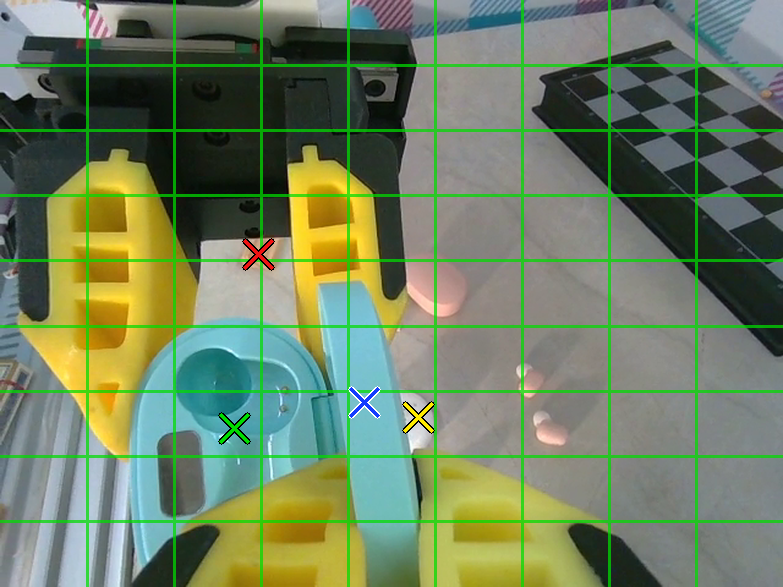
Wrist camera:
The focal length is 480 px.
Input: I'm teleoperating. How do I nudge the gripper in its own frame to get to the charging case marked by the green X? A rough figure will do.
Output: 32 mm left, then 6 mm up, then 6 mm forward
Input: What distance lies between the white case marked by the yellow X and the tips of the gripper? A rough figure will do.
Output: 252 mm
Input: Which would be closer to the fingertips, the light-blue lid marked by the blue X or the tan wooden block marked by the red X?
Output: The light-blue lid
